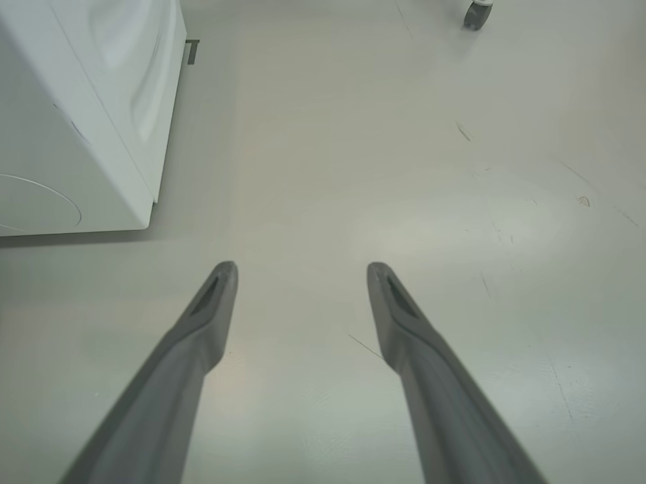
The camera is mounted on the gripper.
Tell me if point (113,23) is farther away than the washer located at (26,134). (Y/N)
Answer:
Y.
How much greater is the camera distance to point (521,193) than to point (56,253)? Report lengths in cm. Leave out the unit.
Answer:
12.2
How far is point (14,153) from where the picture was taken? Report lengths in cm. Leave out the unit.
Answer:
24.3
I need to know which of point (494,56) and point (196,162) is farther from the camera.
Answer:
point (494,56)
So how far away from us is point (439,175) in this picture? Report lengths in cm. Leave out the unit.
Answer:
48.7
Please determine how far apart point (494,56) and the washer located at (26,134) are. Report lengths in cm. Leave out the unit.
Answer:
74.0
